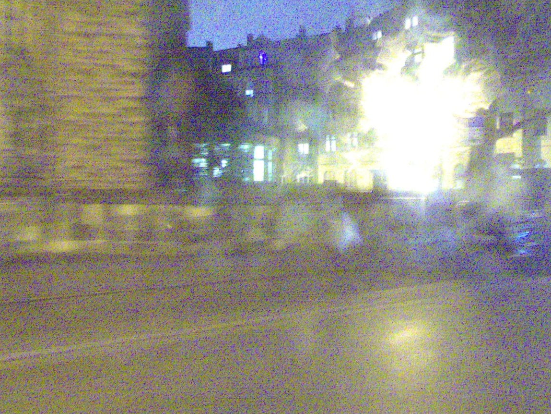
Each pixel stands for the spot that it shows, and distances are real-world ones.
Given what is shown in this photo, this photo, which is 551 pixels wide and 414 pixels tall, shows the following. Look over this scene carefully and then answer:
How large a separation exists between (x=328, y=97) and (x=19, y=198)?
49.1 m

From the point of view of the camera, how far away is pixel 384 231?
11.7 meters

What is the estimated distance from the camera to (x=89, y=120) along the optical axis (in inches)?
467

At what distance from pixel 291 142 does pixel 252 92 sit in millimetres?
8006

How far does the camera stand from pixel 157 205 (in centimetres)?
894

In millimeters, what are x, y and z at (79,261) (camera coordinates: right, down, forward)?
(-3452, 928, 8225)

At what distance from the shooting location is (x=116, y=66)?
1190 centimetres

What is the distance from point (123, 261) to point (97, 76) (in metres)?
5.62

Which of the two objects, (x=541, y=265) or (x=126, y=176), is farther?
(x=126, y=176)

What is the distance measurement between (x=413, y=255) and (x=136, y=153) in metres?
7.15

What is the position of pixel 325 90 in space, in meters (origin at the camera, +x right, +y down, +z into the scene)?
(5.86, -13.14, 55.08)

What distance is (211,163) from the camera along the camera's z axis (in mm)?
17167

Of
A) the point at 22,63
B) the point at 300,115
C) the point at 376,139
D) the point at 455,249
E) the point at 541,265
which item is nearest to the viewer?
the point at 541,265

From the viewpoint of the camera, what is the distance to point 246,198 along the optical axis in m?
9.80

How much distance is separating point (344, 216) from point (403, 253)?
6.09 feet

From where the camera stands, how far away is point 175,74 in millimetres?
16856

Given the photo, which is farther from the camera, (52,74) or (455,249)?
(52,74)

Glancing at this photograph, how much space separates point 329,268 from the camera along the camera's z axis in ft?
27.4

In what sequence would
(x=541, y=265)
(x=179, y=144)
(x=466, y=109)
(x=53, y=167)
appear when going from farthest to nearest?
(x=179, y=144), (x=466, y=109), (x=53, y=167), (x=541, y=265)

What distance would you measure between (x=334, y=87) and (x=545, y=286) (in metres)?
49.5

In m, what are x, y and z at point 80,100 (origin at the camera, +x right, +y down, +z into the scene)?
(-5.03, -2.63, 11.80)

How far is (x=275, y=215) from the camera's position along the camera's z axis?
33.5 feet

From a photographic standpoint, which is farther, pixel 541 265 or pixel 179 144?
pixel 179 144
